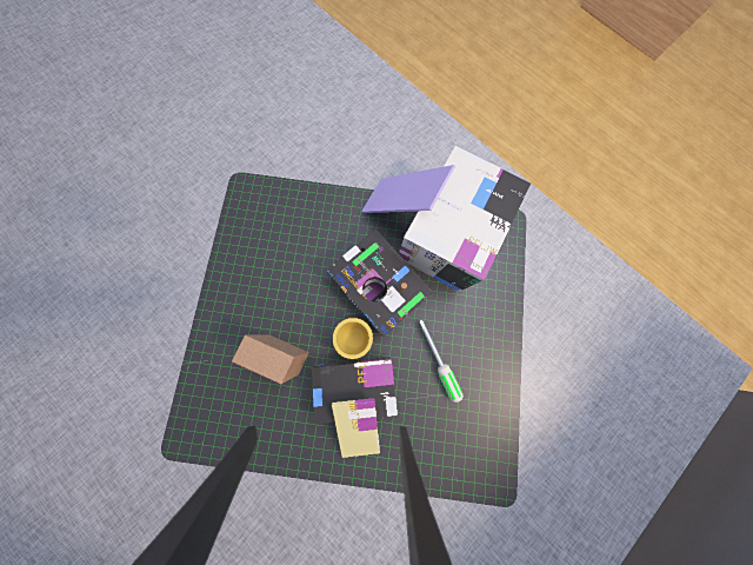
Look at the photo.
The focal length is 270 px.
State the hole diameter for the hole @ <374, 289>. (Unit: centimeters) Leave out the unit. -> 3.4
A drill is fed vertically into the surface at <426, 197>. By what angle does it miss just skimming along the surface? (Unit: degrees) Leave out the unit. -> 42
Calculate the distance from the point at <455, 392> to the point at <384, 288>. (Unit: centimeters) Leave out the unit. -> 17.0
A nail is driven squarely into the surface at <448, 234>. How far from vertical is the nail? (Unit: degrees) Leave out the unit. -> 0
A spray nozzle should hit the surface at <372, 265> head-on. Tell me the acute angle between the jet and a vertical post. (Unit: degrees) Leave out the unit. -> 0
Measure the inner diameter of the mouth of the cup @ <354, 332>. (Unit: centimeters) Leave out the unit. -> 4.2
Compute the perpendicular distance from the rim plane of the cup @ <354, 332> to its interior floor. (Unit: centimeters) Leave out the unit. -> 3.6
